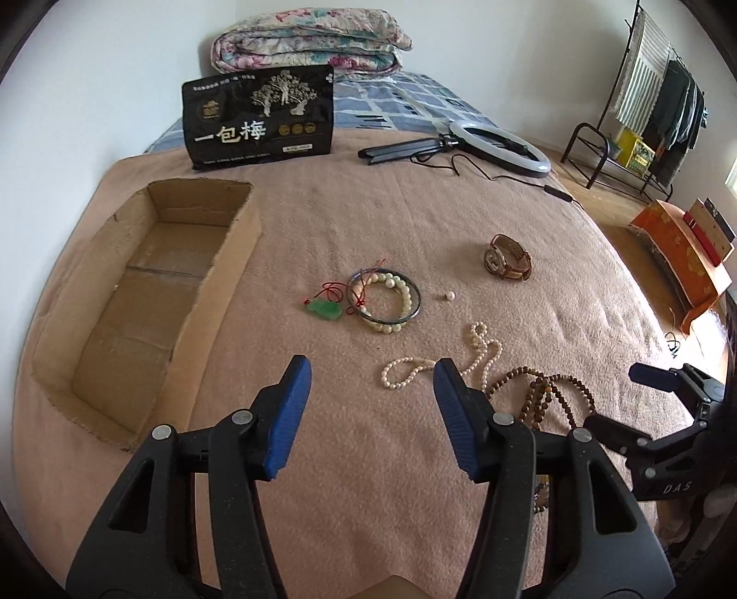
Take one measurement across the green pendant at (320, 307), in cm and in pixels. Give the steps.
Actual size ≈ 3.1 cm
Edges: (307, 304), (341, 313)
Size in the image = √((341 - 307)² + (313 - 304)²) = 35 px
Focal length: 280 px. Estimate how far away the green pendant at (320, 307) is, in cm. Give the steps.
Depth = focal length × actual size / size in the image = 280 × 3.1 / 35 = 24.8 cm
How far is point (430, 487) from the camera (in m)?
0.163
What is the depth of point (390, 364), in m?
0.216
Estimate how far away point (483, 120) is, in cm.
74.5
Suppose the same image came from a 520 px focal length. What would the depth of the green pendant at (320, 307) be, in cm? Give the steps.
Depth = focal length × actual size / size in the image = 520 × 3.1 / 35 = 46.1 cm
